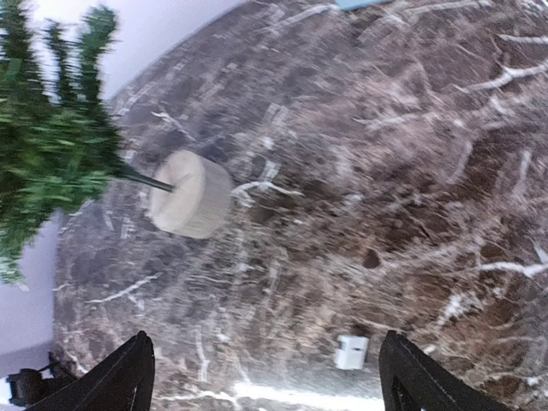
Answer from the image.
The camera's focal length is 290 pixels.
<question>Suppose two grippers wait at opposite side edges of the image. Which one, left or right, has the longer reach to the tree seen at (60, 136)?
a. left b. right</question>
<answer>b. right</answer>
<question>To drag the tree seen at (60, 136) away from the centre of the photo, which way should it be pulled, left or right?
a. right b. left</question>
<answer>b. left</answer>
